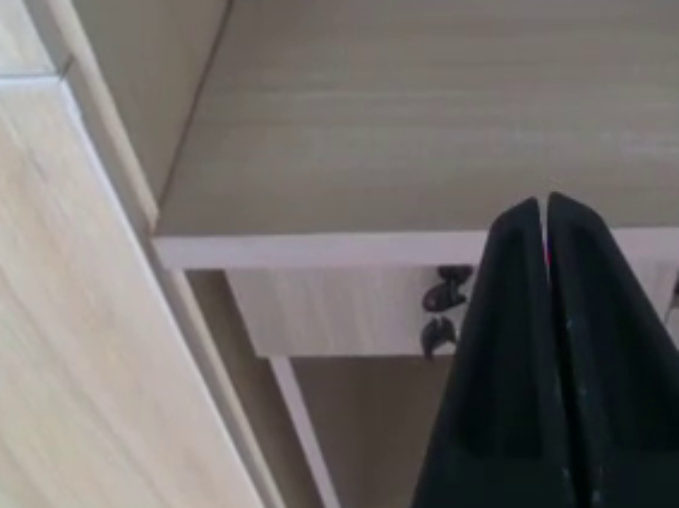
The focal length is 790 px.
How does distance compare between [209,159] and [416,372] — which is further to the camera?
[416,372]

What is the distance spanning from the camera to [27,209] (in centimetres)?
43.0

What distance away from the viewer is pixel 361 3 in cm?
57.5

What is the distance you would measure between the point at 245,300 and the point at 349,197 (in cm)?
9.7

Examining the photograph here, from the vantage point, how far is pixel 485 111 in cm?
48.6

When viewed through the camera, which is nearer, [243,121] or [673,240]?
[673,240]

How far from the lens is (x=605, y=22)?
536 millimetres

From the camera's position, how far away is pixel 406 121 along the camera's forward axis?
0.487 m

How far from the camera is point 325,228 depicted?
435 mm

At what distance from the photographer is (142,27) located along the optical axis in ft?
1.424

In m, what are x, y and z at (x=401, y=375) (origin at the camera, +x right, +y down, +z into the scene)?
(0.082, 0.153, 0.985)

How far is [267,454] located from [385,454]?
1.097ft

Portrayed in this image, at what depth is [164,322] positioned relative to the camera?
0.494 meters

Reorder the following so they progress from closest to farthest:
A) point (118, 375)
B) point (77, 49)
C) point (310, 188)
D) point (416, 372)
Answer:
point (77, 49)
point (310, 188)
point (118, 375)
point (416, 372)

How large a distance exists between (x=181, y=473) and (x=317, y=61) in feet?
1.113

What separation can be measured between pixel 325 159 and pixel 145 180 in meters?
0.101

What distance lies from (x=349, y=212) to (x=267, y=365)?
23.0cm

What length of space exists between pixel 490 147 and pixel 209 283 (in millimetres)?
195

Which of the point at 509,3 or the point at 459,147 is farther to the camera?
the point at 509,3

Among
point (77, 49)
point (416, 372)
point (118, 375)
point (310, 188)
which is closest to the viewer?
point (77, 49)

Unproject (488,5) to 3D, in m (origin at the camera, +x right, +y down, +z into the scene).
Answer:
(0.109, -0.181, 0.561)

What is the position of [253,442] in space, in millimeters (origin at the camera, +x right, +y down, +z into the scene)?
(-63, 145, 619)

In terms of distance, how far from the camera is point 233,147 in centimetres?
48.3
